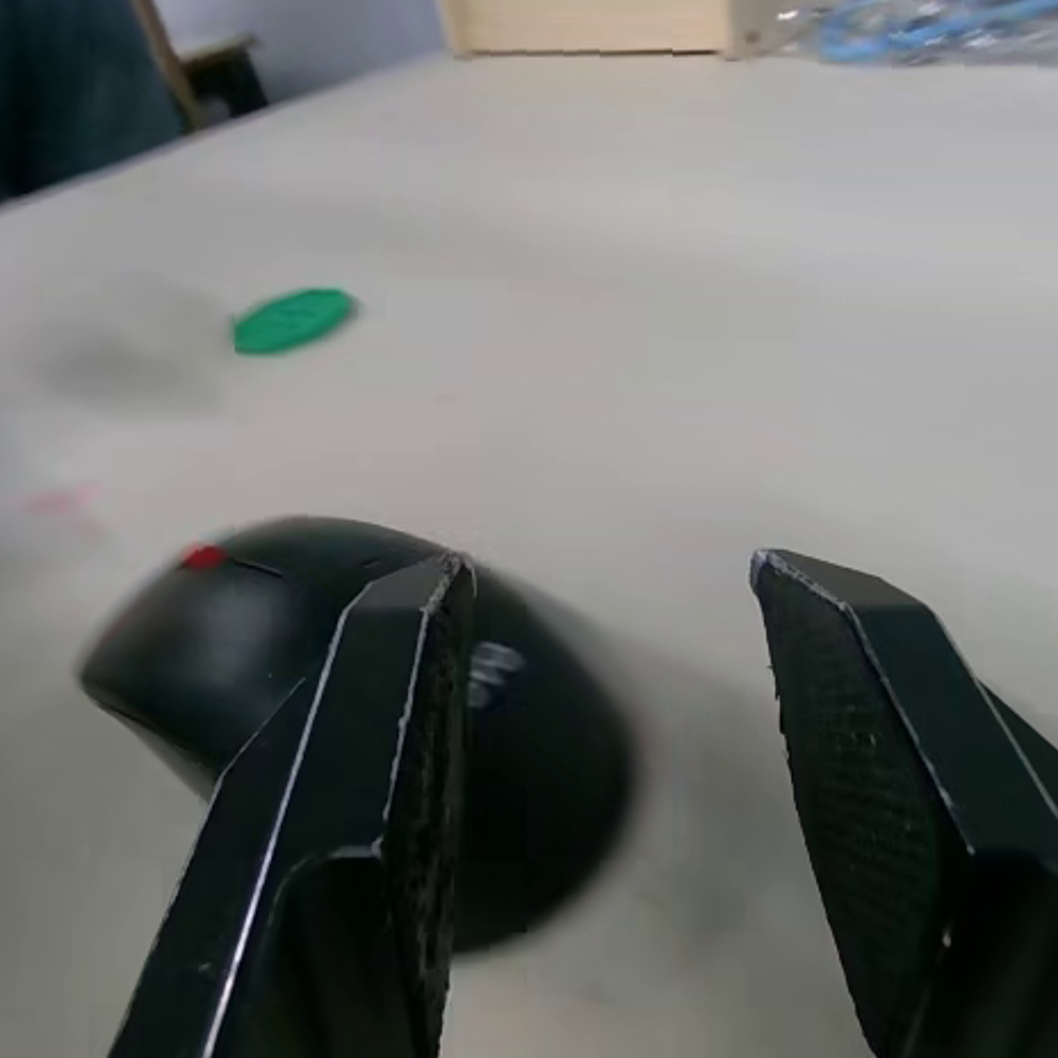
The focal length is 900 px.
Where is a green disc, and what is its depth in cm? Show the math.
Location: (290, 320)
Edge pixels: (235, 341), (353, 298)
Apparent span = √((353 − 235)² + (341 − 298)²) = 126 px
Actual span ≈ 5.0 cm
Distance = focal length × actual span ÷ apparent span = 900 × 5.0 ÷ 126 = 35.7 cm
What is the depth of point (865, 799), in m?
0.069
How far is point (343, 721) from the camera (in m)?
0.065
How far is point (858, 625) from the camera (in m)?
0.073
